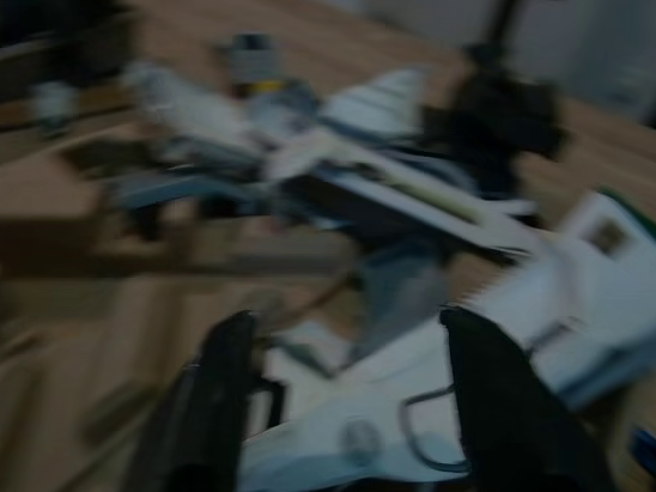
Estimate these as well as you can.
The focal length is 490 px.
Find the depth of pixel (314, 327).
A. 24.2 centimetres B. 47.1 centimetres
A
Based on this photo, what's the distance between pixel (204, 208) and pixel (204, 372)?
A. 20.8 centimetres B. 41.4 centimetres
A
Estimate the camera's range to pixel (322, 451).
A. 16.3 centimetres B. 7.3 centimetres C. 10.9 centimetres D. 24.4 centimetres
A
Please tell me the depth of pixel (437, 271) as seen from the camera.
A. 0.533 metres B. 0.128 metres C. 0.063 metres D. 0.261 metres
D
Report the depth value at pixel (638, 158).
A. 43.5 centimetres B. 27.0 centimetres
A
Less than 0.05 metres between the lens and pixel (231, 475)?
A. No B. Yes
A
